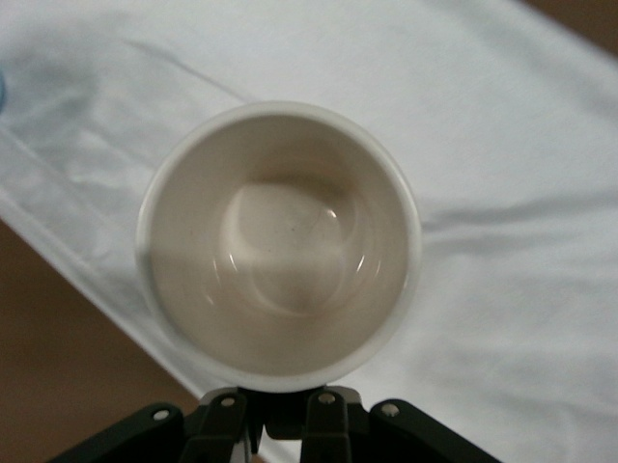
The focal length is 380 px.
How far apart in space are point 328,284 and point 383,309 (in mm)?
31

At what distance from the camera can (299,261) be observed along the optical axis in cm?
17.6

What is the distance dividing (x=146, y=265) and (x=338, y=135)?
0.087 meters

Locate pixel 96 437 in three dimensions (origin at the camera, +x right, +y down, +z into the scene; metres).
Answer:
(-0.058, 0.055, 0.100)

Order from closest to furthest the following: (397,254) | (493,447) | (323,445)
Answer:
(323,445) < (397,254) < (493,447)

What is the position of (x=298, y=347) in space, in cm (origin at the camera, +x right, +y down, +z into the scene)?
(-0.5, 4.6, 15.0)

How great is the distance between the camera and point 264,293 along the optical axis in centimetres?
17.5

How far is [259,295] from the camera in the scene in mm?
175

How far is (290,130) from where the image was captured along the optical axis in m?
0.146

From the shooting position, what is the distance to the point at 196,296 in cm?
14.8

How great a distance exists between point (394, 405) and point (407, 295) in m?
0.057

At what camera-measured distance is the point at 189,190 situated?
144mm

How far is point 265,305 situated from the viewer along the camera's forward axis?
0.174 meters

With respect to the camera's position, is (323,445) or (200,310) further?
(200,310)

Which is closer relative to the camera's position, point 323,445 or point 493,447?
point 323,445

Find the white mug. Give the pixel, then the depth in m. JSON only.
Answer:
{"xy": [280, 241], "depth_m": 0.175}

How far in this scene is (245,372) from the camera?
0.126 metres

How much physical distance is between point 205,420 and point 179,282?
5.2 centimetres
